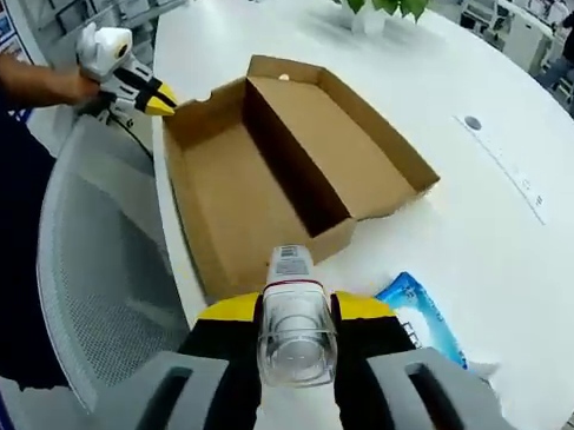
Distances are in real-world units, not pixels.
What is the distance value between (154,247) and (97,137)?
21.9 cm

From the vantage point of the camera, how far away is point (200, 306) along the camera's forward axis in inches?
11.55

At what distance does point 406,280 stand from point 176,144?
1.284 feet

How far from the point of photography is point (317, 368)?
73 millimetres

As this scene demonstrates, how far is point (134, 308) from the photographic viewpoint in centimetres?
24.8

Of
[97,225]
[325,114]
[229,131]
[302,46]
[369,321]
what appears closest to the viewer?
[369,321]

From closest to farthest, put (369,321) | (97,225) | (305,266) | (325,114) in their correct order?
(369,321), (305,266), (97,225), (325,114)

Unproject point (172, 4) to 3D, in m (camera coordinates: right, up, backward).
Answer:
(-0.967, 1.663, -1.298)

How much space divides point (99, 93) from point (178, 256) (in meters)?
0.271

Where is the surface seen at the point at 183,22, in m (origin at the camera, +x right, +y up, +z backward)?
(-0.503, 0.875, -0.824)

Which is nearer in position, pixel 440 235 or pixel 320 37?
pixel 440 235

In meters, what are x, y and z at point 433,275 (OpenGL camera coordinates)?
(0.186, -0.083, -0.275)

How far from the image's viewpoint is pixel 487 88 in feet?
1.387

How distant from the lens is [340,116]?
371 mm

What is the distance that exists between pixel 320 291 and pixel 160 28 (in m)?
1.363

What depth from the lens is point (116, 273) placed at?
256mm

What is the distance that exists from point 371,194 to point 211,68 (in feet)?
1.765

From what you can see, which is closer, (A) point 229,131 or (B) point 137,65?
(B) point 137,65

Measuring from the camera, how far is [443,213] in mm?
309

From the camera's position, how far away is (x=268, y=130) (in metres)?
0.365

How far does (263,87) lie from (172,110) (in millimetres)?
147

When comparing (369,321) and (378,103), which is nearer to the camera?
(369,321)

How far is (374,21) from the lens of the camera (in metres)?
0.535
